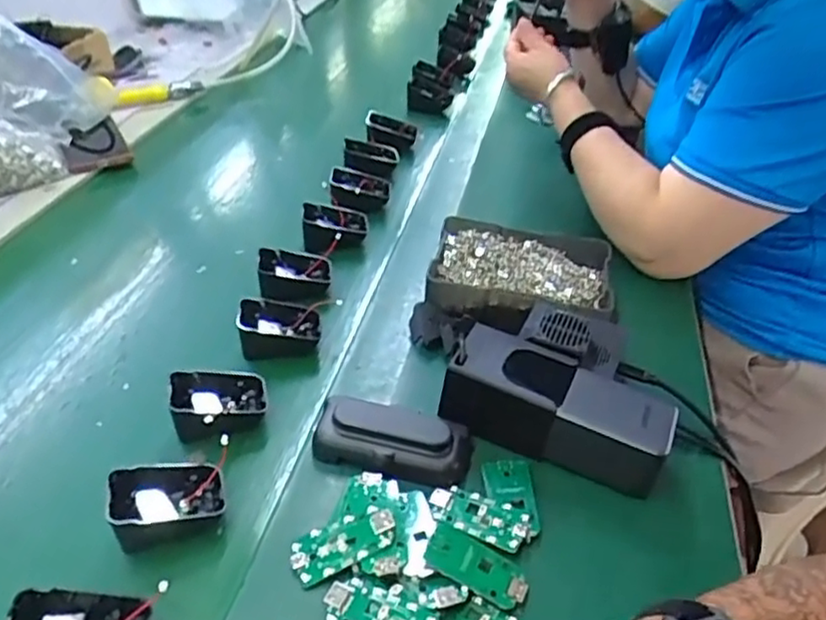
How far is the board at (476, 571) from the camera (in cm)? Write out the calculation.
Opposite edges: (429, 541), (526, 597)
Real size ≈ 6.7 cm
Size in pixels = √((526 - 429)² + (597 - 541)²) = 112 px
Focal length ≈ 670 px
Distance from the camera = focal length · real size / size in pixels = 670 · 6.7 / 112 = 40.1 cm
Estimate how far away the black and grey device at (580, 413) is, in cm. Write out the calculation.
Opposite edges: (448, 367), (667, 455)
Real size ≈ 16.8 cm
Size in pixels = √((667 - 448)² + (455 - 367)²) = 236 px
Distance from the camera = focal length · real size / size in pixels = 670 · 16.8 / 236 = 47.7 cm
